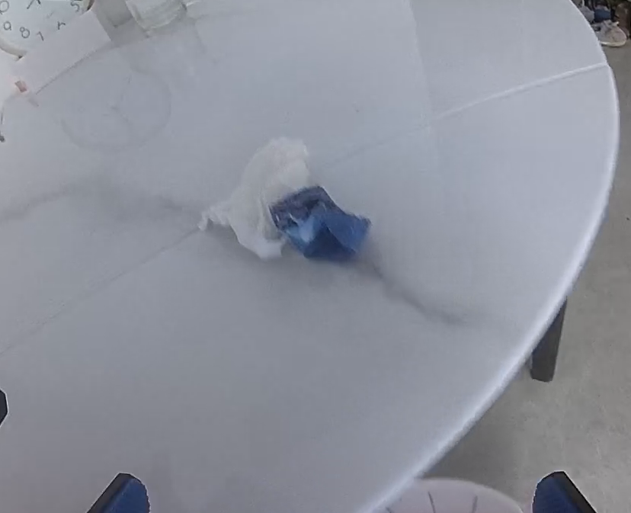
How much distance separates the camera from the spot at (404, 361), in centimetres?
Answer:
22.6 cm.
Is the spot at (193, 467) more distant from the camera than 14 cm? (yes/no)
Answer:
yes
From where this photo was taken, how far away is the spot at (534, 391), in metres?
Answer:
0.880 m.
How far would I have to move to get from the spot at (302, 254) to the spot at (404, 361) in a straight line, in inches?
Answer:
3.8 in or so.
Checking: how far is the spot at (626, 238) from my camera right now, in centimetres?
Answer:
Estimated at 102.8 cm.
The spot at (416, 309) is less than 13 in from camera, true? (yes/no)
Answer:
yes
